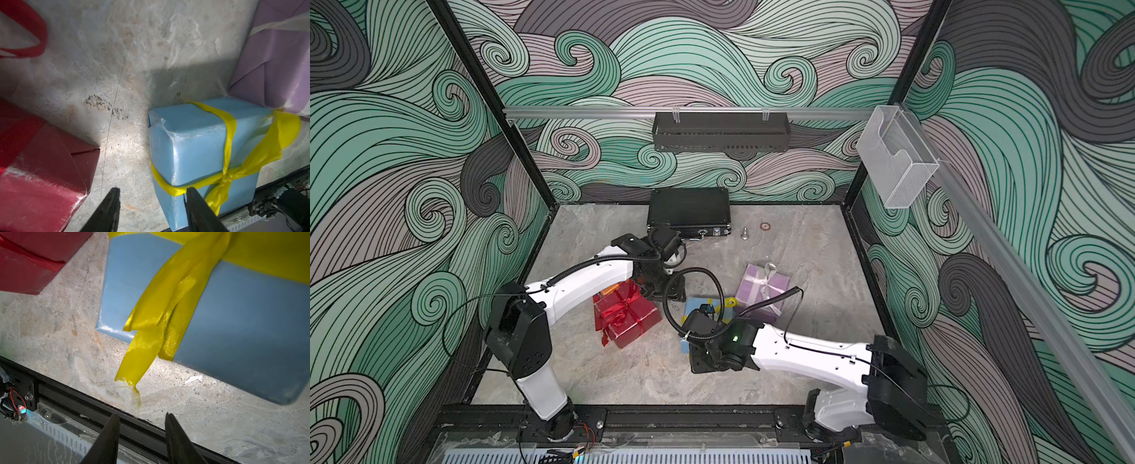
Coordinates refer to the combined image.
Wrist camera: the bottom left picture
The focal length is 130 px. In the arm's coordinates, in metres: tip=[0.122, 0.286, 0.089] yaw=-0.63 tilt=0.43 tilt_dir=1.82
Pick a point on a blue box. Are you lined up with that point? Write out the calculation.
Blue box: pixel (251, 332)
Going straight down, the gripper lands at: (161, 374)
Gap right in the image ≈ 0.061 m
Gap up in the image ≈ 0.062 m
Image right, in the arm's axes = (cos(yaw), sin(yaw)) = (cos(-0.63), sin(-0.63)) = (0.808, -0.589)
Image up, in the arm's axes = (-sin(yaw), cos(yaw)) = (0.589, 0.808)
Move = gap right × image right + gap up × image up = 0.061 × (0.808, -0.589) + 0.062 × (0.589, 0.808) = (0.086, 0.014) m
Target = tip + move = (0.122, 0.286) + (0.086, 0.014) = (0.208, 0.300) m
Length of the move = √(0.086² + 0.014²) = 0.087 m
Lined up (within 0.02 m)? 0.087 ≥ 0.02, so no
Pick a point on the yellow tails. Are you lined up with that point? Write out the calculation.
Yellow tails: pixel (150, 322)
Going straight down, the gripper lands at: (161, 374)
Gap right in the image ≈ 0.006 m (as if seen from straight overhead; perspective puts the point's pixel left of the landing spot)
Gap up in the image ≈ 0.066 m
Image right, in the arm's axes = (cos(yaw), sin(yaw)) = (cos(-0.63), sin(-0.63)) = (0.808, -0.589)
Image up, in the arm's axes = (-sin(yaw), cos(yaw)) = (0.589, 0.808)
Move = gap right × image right + gap up × image up = 0.006 × (0.808, -0.589) + 0.066 × (0.589, 0.808) = (0.044, 0.050) m
Target = tip + move = (0.122, 0.286) + (0.044, 0.050) = (0.166, 0.336) m
Length of the move = √(0.044² + 0.050²) = 0.067 m
Lined up (within 0.02 m)? 0.067 ≥ 0.02, so no
